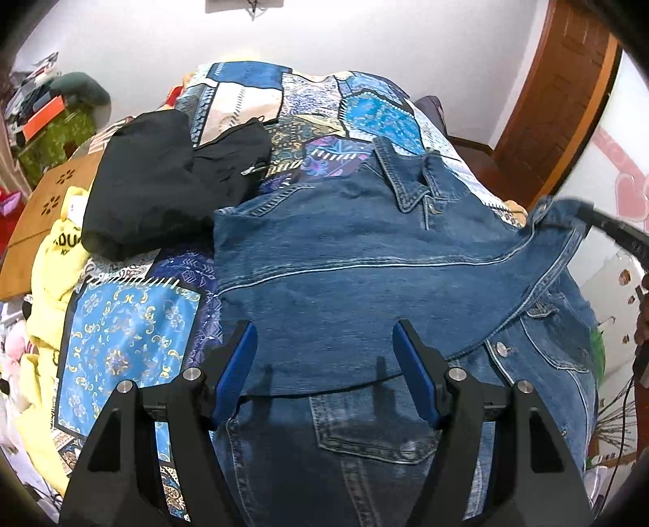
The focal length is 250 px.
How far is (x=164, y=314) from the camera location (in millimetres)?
231

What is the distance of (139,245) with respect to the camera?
0.798 feet

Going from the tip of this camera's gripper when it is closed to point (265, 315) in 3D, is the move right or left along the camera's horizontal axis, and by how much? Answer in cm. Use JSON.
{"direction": "left", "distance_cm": 4.9}

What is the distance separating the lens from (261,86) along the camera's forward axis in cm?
50.6

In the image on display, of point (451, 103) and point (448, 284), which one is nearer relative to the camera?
point (448, 284)

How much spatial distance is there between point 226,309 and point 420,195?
0.843ft

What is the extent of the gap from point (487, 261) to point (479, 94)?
6.470 feet

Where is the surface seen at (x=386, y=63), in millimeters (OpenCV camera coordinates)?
(376, -1220, 1145)

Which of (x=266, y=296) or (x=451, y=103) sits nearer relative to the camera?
(x=266, y=296)

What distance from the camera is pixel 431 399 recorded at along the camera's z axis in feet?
0.21

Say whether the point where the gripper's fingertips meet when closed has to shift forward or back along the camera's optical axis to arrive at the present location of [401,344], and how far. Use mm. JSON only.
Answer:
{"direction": "back", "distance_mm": 32}

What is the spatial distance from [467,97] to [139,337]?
2186mm

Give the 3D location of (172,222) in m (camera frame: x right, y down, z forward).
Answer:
(-0.167, -0.042, 0.233)

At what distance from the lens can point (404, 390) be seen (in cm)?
14.6

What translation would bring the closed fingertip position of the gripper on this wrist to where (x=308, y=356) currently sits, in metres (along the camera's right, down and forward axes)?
(-0.012, 0.033, 0.038)

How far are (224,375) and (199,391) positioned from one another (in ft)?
0.04

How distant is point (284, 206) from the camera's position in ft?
0.91

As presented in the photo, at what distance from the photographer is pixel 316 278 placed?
0.21 metres

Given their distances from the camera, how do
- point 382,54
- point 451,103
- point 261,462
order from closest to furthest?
point 261,462 < point 382,54 < point 451,103

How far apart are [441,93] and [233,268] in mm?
1884

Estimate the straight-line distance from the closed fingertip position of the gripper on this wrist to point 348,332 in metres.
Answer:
0.05

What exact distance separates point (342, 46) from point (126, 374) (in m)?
1.62

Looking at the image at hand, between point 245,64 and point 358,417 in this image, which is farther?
point 245,64

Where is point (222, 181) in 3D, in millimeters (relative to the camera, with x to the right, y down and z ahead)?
(-126, -97, 274)

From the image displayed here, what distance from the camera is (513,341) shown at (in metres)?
0.18

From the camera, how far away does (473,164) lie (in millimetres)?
1601

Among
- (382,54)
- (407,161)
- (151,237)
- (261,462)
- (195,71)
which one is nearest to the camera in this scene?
(261,462)
